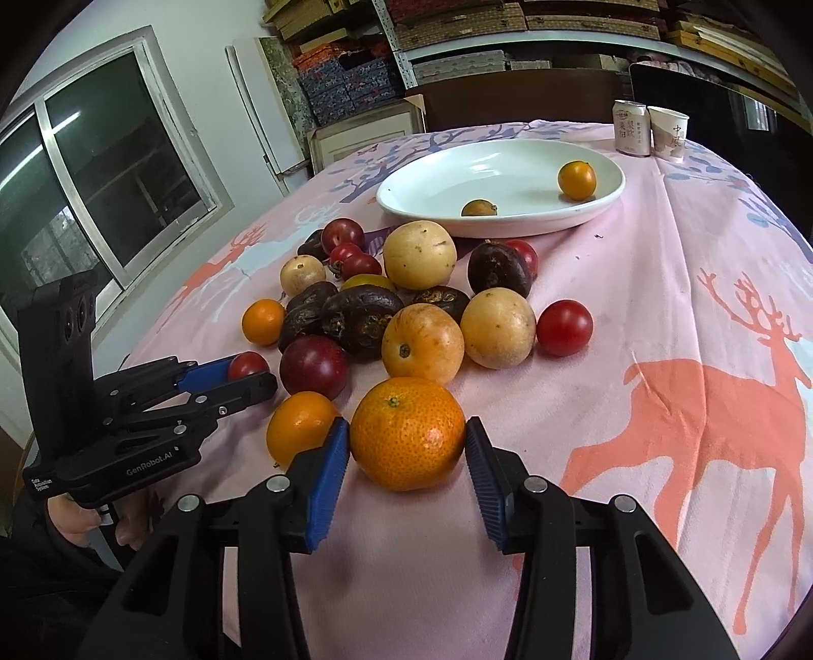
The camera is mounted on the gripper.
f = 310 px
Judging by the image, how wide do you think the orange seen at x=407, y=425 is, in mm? It's about 43 mm across.
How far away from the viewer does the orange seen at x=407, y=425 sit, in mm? 106 mm, roughly.
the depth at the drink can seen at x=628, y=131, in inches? Approximately 11.9 in.
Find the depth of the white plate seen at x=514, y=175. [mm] Its depth is about 315 mm.
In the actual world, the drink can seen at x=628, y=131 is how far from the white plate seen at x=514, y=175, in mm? Straight line: 243 mm.
